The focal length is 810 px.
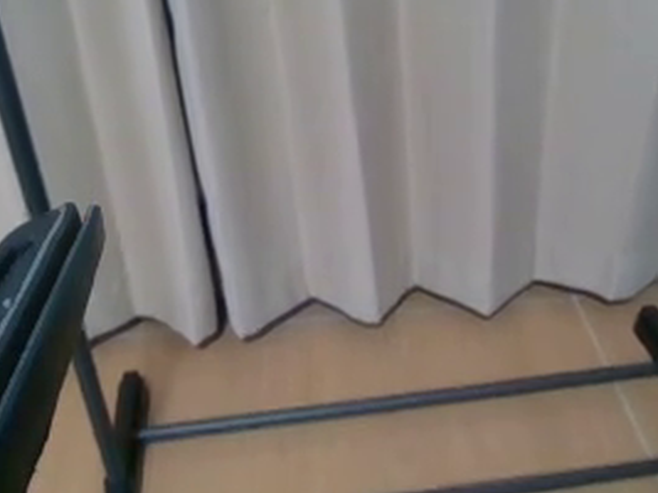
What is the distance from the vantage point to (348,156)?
1.053 metres

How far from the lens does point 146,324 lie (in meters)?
1.264

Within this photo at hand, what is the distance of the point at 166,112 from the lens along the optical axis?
1.006m

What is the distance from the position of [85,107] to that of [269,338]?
422mm

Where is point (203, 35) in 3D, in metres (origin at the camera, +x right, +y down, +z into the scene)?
(-0.149, -0.248, 0.961)

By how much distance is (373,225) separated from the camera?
43.89 inches

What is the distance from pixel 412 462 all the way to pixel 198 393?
12.63 inches

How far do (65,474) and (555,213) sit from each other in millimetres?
754

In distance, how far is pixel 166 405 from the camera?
3.683 ft

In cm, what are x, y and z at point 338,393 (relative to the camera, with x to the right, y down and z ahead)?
(1.2, 20.1, 111.5)

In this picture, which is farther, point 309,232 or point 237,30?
point 309,232

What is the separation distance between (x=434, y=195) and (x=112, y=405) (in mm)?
535

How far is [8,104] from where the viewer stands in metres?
0.714

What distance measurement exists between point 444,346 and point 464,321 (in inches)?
2.48

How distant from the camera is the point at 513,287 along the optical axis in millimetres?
1195

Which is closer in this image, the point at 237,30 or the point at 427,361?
the point at 237,30

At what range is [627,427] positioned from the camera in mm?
1024

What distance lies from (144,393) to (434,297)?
45.8cm

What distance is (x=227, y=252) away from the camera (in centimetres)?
112.2

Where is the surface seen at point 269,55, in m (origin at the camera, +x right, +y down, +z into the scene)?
(-0.075, -0.238, 1.017)
